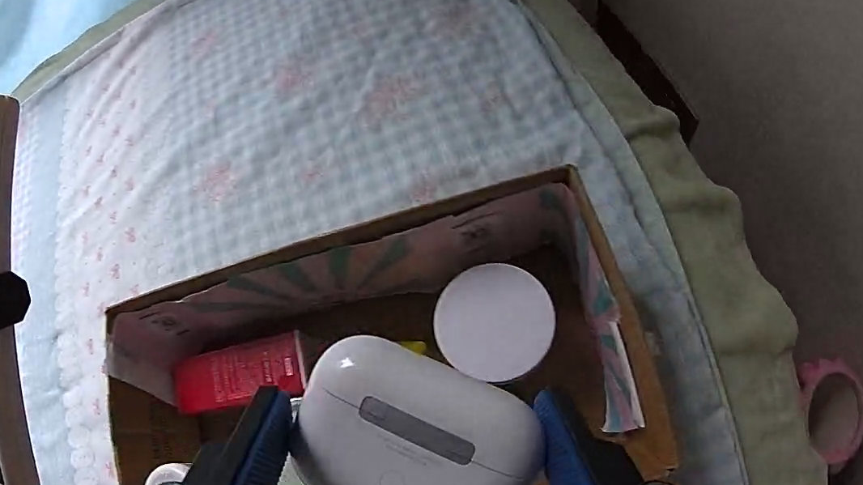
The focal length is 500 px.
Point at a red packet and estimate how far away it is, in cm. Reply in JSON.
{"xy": [239, 370], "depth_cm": 31.7}
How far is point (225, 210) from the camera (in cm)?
40.8
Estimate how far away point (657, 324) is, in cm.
29.3
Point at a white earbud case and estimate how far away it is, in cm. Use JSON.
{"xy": [417, 439], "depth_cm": 9.9}
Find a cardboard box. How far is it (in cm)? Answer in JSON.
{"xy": [612, 279], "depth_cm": 22.5}
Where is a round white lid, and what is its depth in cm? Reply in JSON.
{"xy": [494, 321], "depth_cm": 27.2}
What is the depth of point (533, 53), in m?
0.38
